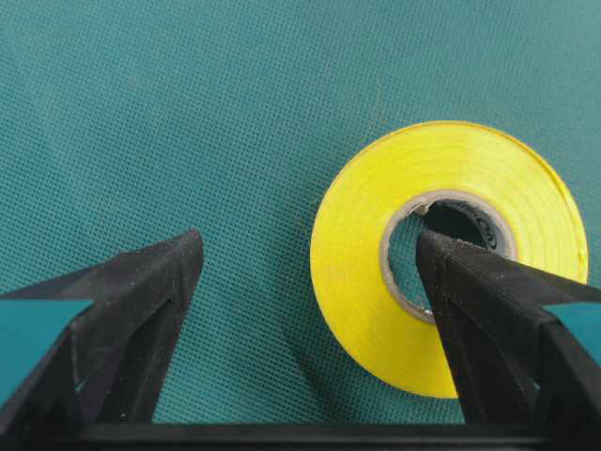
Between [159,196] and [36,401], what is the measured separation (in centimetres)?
10.4

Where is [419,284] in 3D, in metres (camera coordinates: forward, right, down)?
(0.180, 0.038, 0.019)

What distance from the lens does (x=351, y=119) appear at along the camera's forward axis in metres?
0.187

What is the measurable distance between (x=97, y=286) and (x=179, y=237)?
41 millimetres

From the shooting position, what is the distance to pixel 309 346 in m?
0.182

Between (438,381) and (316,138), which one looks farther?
(316,138)

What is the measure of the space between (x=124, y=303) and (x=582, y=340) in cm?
7.9

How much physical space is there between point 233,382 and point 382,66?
107mm

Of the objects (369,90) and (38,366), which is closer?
(38,366)

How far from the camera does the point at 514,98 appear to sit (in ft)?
0.610

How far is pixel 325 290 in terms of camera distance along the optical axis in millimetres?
162

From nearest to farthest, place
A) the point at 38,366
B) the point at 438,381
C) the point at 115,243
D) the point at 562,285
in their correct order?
the point at 38,366
the point at 562,285
the point at 438,381
the point at 115,243

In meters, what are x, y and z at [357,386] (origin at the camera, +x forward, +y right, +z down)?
(0.180, 0.019, 0.050)

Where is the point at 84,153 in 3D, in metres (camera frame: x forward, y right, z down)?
(0.187, -0.065, -0.021)

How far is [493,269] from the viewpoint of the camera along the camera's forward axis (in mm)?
126

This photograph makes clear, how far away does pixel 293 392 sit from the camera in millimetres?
180

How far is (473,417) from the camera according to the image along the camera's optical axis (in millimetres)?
127

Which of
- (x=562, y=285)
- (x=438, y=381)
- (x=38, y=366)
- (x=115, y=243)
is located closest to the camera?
(x=38, y=366)

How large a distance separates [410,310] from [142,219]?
0.280 ft

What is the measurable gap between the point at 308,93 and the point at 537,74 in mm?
71

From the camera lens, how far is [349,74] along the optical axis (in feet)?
0.618

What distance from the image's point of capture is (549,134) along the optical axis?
0.184m
